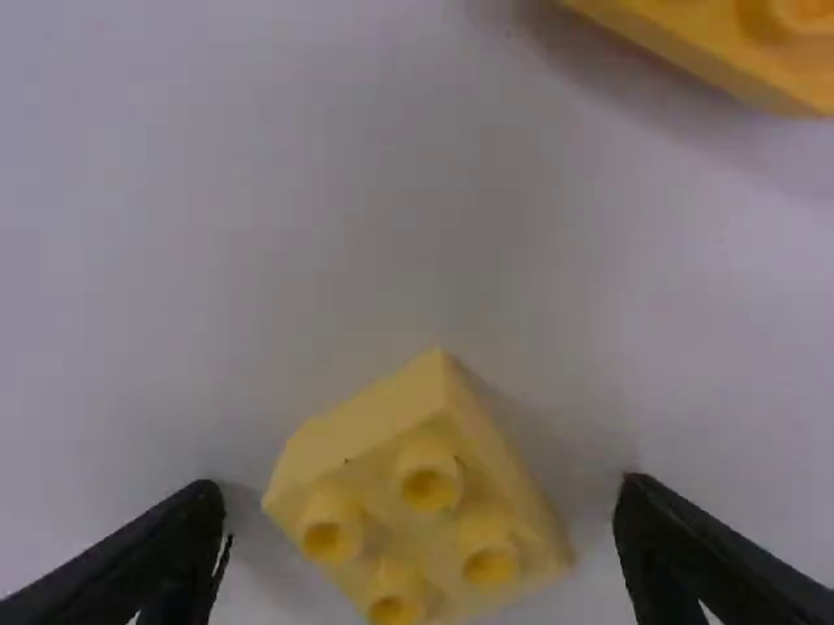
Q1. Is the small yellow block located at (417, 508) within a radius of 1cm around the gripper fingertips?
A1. no

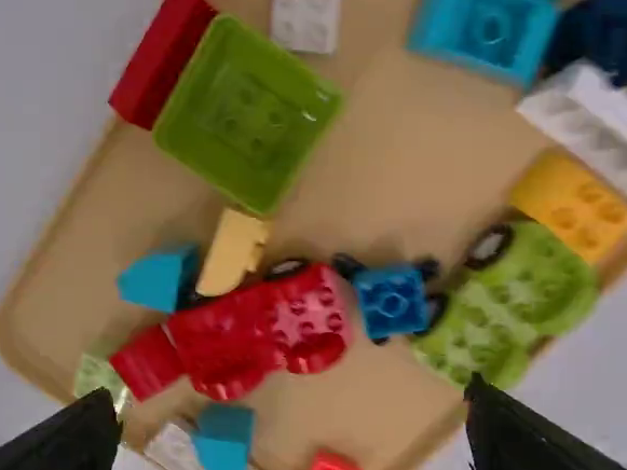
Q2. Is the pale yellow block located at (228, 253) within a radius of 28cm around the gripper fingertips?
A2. yes

